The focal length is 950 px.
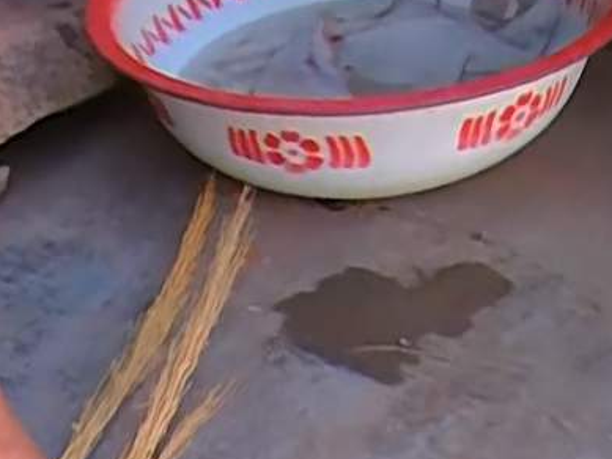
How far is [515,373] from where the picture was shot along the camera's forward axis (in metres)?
0.553

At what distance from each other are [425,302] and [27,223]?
1.046ft

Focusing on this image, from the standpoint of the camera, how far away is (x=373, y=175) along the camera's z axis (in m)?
0.631

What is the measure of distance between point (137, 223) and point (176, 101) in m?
0.115

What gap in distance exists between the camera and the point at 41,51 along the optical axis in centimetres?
75.9

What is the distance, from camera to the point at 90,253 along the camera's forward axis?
675mm

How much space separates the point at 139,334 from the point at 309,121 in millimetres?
169

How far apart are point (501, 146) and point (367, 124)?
0.118 meters

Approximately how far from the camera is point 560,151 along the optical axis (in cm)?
74.4

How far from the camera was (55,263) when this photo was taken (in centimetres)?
66.8

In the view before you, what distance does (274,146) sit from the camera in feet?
2.055

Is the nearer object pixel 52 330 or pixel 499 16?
pixel 52 330

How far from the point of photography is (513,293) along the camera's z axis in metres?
0.616

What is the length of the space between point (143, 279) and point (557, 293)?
27.6 cm

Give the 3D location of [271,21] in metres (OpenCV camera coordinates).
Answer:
(-0.031, -0.180, 0.853)

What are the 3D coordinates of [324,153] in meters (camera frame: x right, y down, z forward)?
(0.012, -0.048, 0.619)

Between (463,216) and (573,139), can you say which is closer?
(463,216)

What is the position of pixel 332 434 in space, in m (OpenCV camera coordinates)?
(0.015, 0.115, 0.521)

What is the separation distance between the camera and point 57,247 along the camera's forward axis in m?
0.685

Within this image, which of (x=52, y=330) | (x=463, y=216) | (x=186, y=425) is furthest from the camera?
(x=463, y=216)

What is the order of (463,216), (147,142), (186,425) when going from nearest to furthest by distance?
(186,425) → (463,216) → (147,142)

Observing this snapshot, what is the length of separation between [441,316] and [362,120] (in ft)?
0.431

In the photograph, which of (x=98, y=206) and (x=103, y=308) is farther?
(x=98, y=206)
